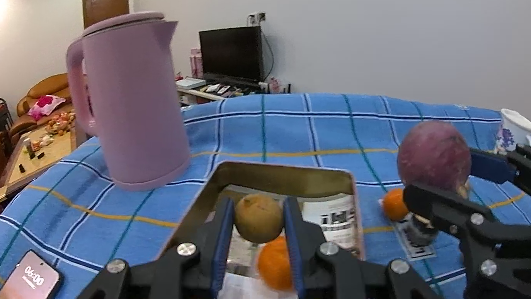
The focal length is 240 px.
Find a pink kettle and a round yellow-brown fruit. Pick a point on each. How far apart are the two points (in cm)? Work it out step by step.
Pink kettle: pixel (137, 122), depth ~ 26.4 cm
Round yellow-brown fruit: pixel (259, 221), depth ~ 10.9 cm
Difference across the image ~ 16.4 cm
Depth difference = 26.4 - 10.9 = 15.5 cm
Total distance = sqrt(difference across the image**2 + depth difference**2) = sqrt(16.4**2 + 15.5**2) = 22.6 cm
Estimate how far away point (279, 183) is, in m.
0.266
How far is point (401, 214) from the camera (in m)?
0.215
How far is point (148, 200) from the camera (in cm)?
27.4
